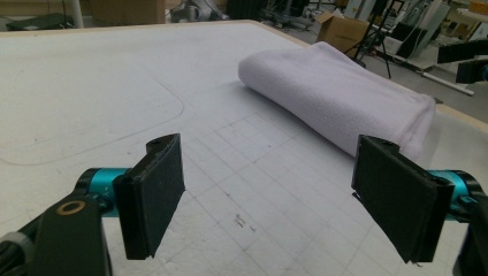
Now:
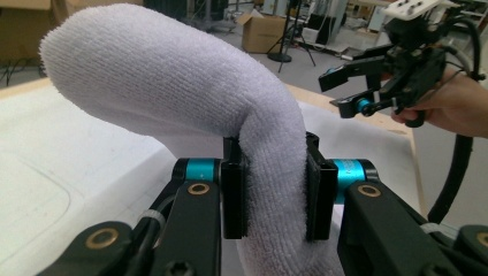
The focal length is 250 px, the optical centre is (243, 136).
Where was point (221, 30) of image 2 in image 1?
[297, 26]
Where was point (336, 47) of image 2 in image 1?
[419, 63]
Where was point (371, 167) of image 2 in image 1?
on the gripper
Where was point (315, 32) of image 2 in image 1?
[399, 43]
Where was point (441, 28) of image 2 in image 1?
out of view
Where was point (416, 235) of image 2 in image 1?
on the gripper
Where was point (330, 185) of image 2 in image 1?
on the gripper
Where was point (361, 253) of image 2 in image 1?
on the gripper
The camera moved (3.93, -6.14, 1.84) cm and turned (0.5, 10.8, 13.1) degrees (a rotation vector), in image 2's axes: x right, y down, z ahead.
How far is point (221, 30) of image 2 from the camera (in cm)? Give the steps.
Same point in image 1: (297, 26)
Lens distortion: small
Without the rotation = (297, 26) rotated by (-0.5, -10.8, -13.1) degrees = (224, 26)
Parallax in y = 26 - 30 = -4 px, too small to triangulate
Depth ≈ 340.2 cm
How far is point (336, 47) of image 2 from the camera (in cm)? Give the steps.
Same point in image 1: (419, 63)
Lens distortion: small
Without the rotation = (419, 63) rotated by (-0.5, -10.8, -13.1) degrees = (338, 43)
Parallax in y = 43 - 47 = -4 px, too small to triangulate
Depth ≈ 326.5 cm
